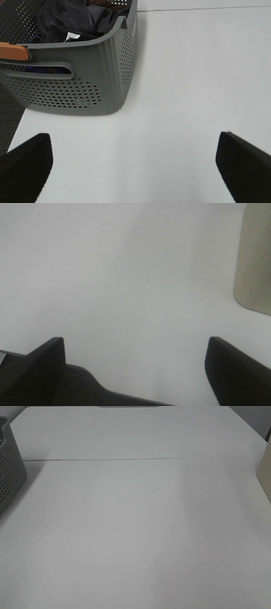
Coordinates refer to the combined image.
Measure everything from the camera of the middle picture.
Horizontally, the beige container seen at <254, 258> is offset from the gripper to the right.
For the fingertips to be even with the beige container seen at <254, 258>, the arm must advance 23 centimeters.
